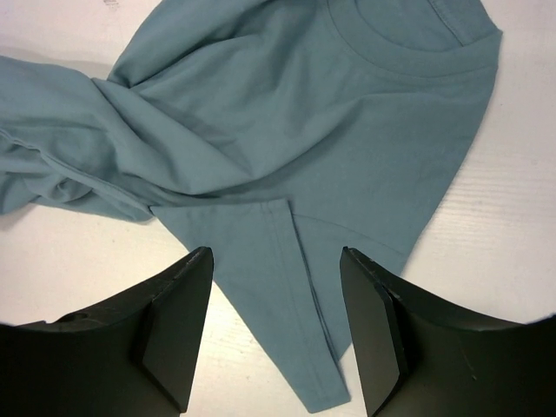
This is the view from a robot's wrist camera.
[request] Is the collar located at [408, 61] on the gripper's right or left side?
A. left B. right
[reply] B. right
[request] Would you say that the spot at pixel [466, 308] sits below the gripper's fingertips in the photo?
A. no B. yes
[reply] B. yes
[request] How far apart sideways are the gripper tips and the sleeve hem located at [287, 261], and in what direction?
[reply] Right by 1.0 cm
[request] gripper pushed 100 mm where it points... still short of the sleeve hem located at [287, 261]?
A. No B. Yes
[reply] A. No
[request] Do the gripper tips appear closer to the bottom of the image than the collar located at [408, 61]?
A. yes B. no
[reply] A. yes
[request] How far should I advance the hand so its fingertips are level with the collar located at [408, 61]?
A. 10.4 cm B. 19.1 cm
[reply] B. 19.1 cm
